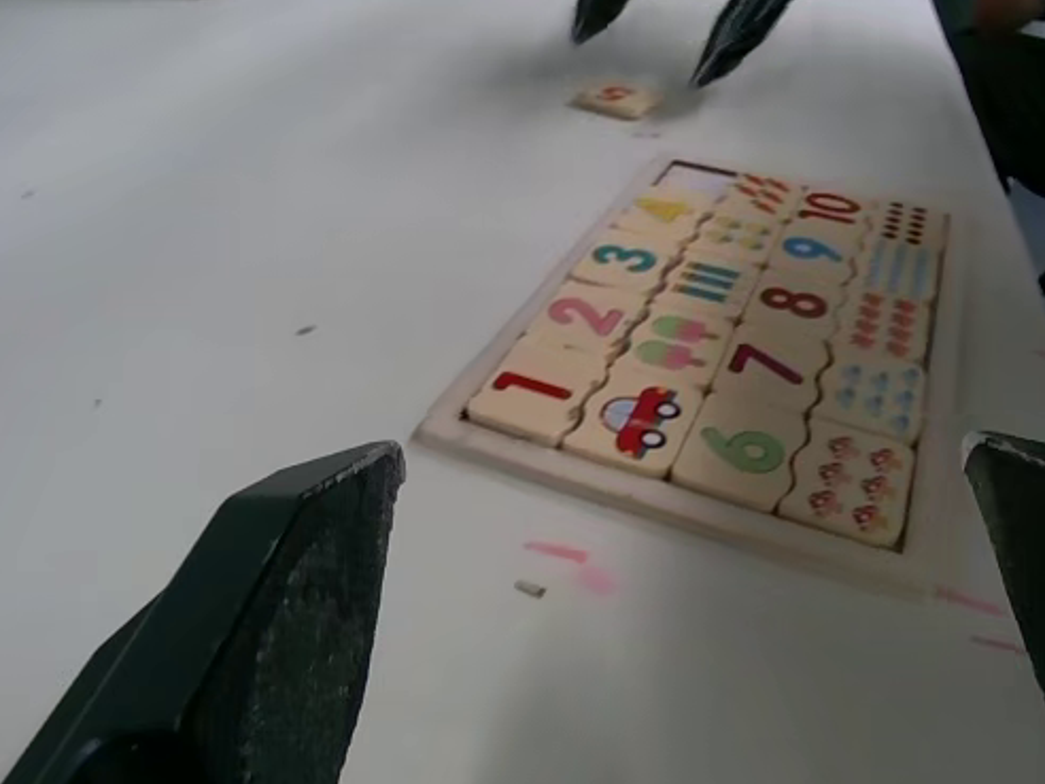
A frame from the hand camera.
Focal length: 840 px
Is the width of the small tile under 2 inches?
Answer:
Yes
Horizontal centring check: should the puzzle board at pixel <731, 364> move left or right, with the camera held still?
Answer:
Left
